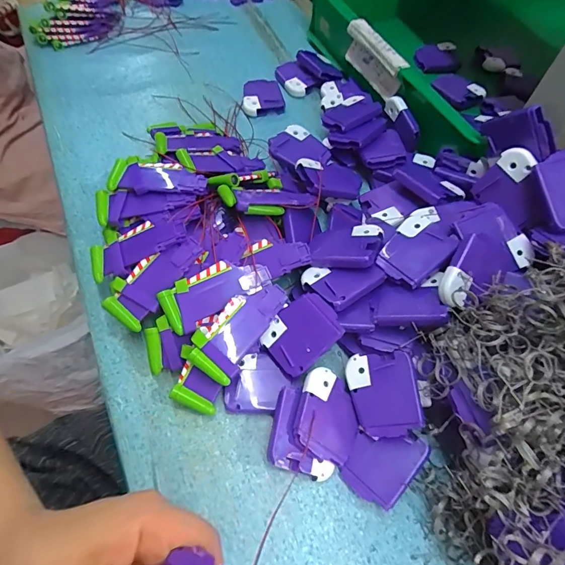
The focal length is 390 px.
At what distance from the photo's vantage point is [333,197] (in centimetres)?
40.8

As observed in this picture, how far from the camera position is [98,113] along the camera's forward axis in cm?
48.3

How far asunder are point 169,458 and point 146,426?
31 mm

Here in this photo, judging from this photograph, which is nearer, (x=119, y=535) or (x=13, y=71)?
(x=119, y=535)

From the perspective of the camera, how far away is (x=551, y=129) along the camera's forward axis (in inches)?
11.95

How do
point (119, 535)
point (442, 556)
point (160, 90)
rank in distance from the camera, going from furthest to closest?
point (160, 90), point (442, 556), point (119, 535)

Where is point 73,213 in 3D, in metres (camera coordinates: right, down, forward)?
(-0.218, -0.072, 0.405)

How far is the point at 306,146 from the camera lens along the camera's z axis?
434 mm

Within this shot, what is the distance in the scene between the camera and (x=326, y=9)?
511mm

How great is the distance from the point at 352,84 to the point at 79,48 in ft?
1.261

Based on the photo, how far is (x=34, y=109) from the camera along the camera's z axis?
2.308 ft

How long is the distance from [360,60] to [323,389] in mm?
396

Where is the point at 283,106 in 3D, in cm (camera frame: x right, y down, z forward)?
(0.2, -21.9, 48.3)

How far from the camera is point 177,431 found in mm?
307

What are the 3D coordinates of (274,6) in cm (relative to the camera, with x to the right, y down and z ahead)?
(-1.2, -43.3, 60.8)

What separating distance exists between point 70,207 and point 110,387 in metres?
0.203

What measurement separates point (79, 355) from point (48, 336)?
0.061 meters

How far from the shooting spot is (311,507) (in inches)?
11.26

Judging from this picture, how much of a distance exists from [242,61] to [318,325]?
16.11 inches

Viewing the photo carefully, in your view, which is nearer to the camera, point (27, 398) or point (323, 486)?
point (323, 486)

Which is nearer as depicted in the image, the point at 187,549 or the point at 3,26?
the point at 187,549

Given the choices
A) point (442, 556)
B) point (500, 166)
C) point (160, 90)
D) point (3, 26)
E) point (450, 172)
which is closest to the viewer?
point (442, 556)

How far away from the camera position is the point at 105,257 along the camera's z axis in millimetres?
337
